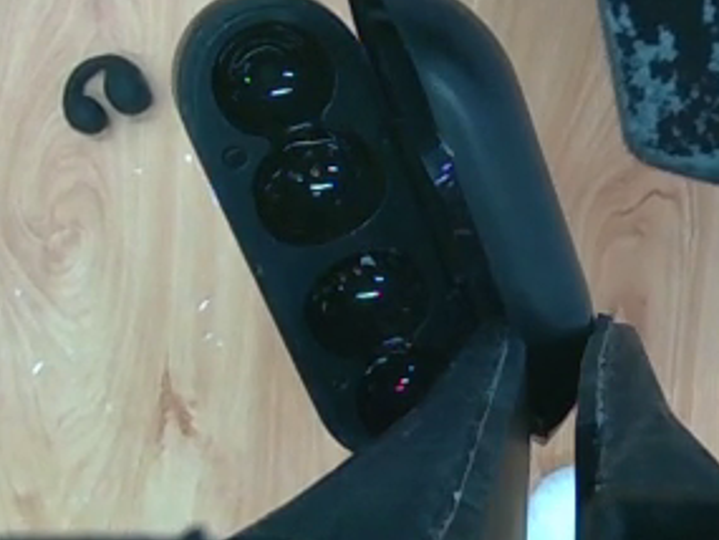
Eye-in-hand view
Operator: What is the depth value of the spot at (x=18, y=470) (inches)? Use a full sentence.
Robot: The spot at (x=18, y=470) has a depth from the camera of 15 in.
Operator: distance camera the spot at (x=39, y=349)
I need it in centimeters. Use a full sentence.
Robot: The depth of the spot at (x=39, y=349) is 38 cm.
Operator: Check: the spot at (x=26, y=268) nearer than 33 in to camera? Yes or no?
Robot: Yes.
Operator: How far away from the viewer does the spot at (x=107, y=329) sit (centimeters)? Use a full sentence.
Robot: Measured from the camera, the spot at (x=107, y=329) is 38 cm away.
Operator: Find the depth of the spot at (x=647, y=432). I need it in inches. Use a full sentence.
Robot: The z-distance from the camera to the spot at (x=647, y=432) is 4 in.
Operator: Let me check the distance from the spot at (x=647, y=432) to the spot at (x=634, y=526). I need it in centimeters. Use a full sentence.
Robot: A string stretched from the spot at (x=647, y=432) to the spot at (x=634, y=526) would measure 7 cm.
